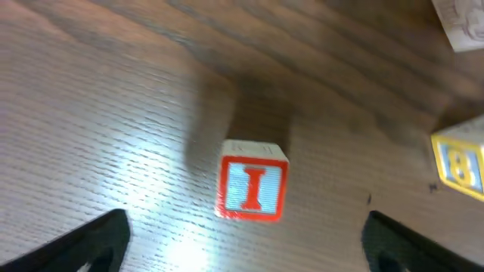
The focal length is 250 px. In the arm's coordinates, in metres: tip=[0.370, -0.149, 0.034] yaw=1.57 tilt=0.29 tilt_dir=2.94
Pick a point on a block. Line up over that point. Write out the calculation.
Block: at (254, 162)
Spot straight below the gripper: (240, 207)
Error right in the picture ≈ 0.006 m
Error up in the picture ≈ 0.020 m
Picture right, in the arm's axes = (cos(yaw), sin(yaw)) = (cos(1.57), sin(1.57)) = (0.001, 1.000)
Picture up, in the arm's axes = (-sin(yaw), cos(yaw)) = (-1.000, 0.001)
Move = error right × picture right + error up × picture up = 0.006 × (0.001, 1.000) + 0.020 × (-1.000, 0.001) = (-0.020, 0.006) m
Goal = tip + move = (0.370, -0.149) + (-0.020, 0.006) = (0.350, -0.143) m
Length of the move = √((-0.020)² + 0.006²) = 0.021 m
Lined up already (within 0.02 m)? 0.021 ≥ 0.02, so no
